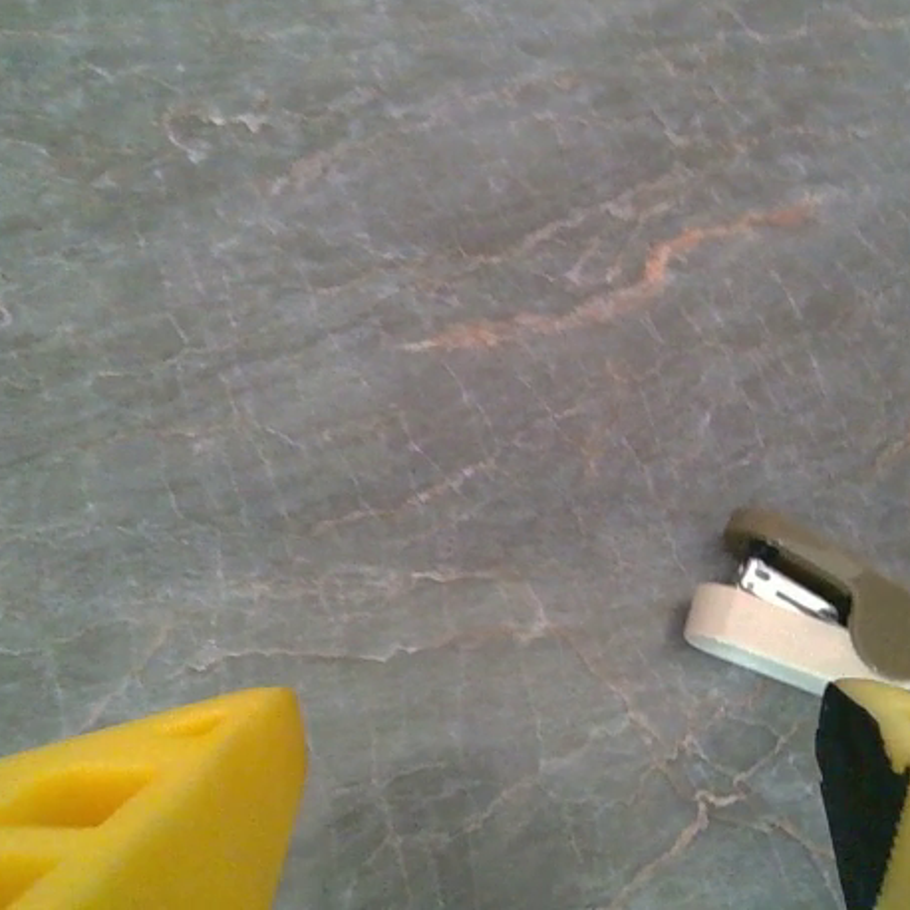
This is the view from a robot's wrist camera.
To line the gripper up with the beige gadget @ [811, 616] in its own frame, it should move 0.071 m to the right and 0.069 m down.
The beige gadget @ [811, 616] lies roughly 0.146 m from the fingertips.
